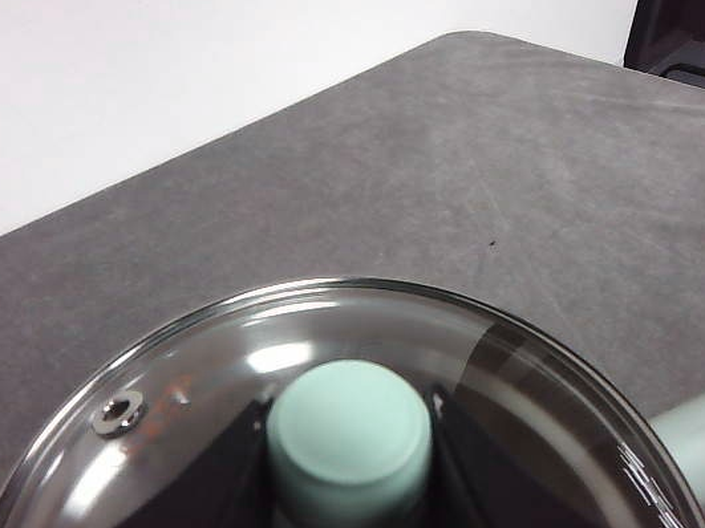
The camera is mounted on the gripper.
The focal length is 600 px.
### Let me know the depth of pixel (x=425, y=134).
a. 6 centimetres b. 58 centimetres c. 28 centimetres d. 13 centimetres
b

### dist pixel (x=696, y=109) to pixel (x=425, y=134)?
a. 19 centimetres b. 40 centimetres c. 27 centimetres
c

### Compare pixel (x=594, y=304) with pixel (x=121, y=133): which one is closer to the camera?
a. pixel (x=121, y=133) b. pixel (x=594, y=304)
b

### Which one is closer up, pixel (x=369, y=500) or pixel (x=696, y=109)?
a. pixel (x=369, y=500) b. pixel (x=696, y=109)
a

